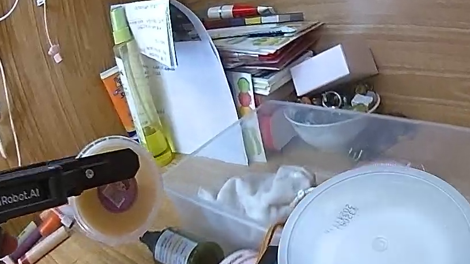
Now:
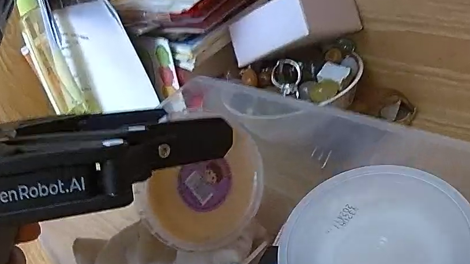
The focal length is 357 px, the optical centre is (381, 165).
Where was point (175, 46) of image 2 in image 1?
[254, 79]
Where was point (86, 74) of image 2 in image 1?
[163, 100]
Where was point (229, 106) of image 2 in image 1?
[292, 120]
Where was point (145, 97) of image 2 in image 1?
[226, 116]
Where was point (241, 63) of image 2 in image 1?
[299, 93]
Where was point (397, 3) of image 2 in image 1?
[401, 55]
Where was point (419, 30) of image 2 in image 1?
[416, 73]
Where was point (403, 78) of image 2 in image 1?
[406, 106]
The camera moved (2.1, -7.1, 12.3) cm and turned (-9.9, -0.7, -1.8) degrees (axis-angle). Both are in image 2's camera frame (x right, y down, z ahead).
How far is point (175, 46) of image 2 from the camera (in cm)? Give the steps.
In image 1: (254, 79)
Lens distortion: too large to triangulate
Depth by eye ~ 21.8 cm
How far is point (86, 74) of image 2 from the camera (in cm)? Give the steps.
In image 1: (163, 100)
Lens distortion: too large to triangulate
Depth by eye ~ 26.3 cm
